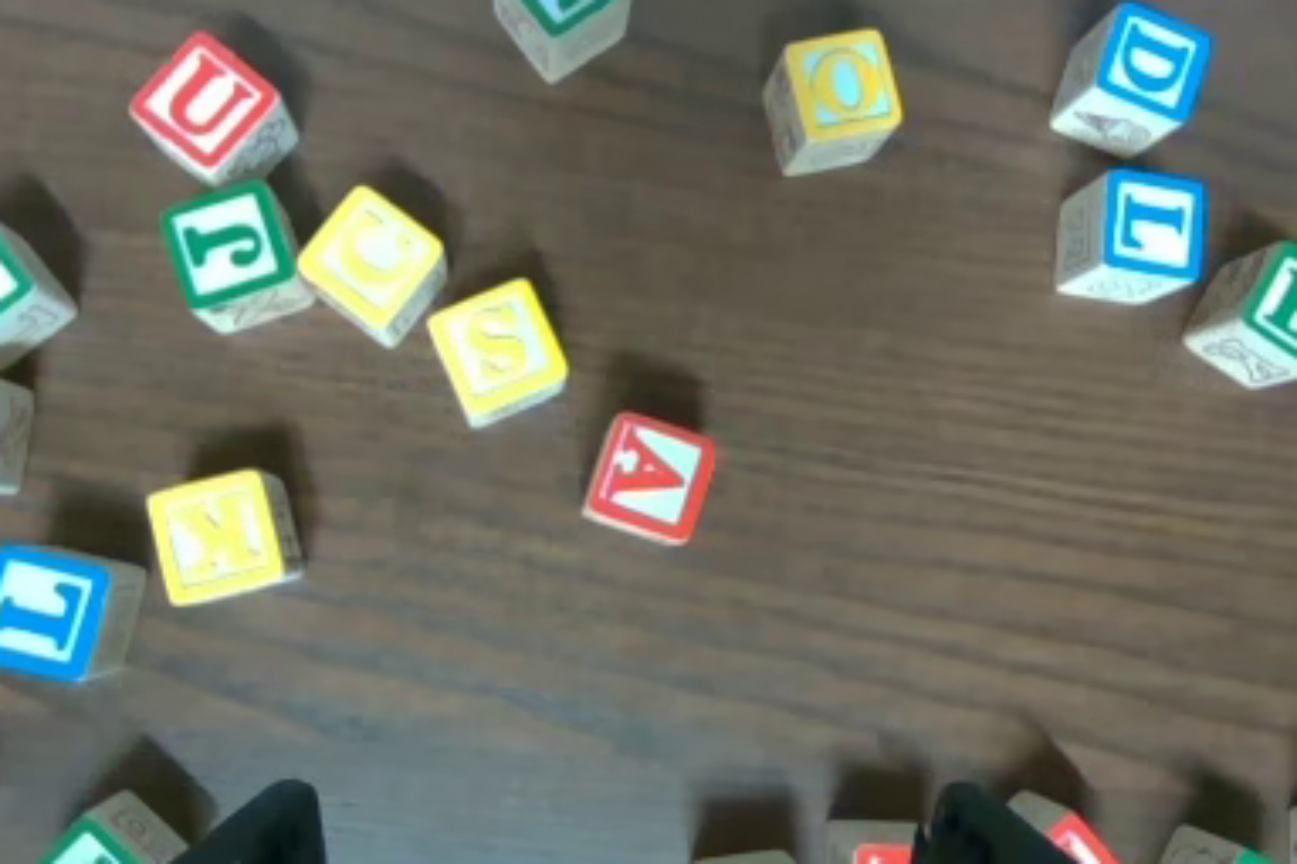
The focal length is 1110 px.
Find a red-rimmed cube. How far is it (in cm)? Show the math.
Location: (648, 492)
Edge pixels: (633, 534), (670, 425)
Size in pixels = sqrt((670 - 633)**2 + (534 - 425)**2) = 115 px
Physical size ~ 3.1 cm
Distance = focal length * physical size / size in pixels = 1110 * 3.1 / 115 = 29.9 cm
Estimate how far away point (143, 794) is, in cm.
30.8
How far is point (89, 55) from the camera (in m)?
0.33
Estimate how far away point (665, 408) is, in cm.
33.1
